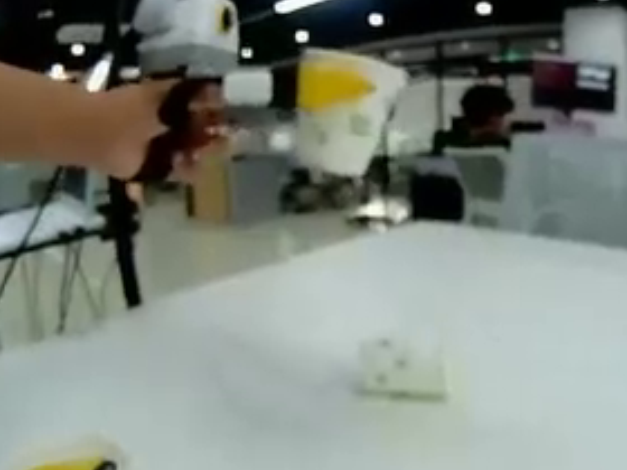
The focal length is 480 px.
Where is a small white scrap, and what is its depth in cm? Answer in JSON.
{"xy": [395, 368], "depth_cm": 43.0}
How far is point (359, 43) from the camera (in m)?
5.612
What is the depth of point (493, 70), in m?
5.465
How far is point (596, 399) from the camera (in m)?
0.427
